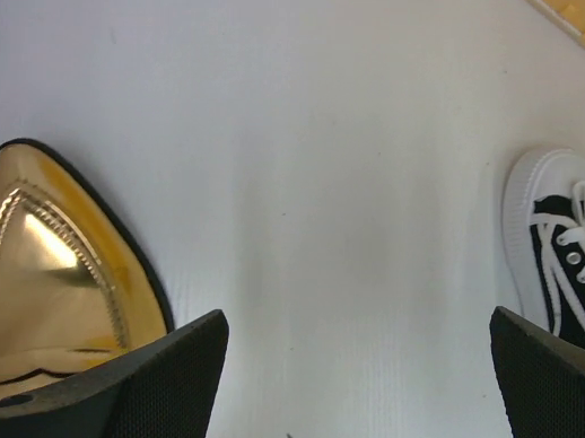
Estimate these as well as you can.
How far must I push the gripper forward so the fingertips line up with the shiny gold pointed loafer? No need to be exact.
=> 6cm
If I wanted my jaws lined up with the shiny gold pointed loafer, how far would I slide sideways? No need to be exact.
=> 16cm to the left
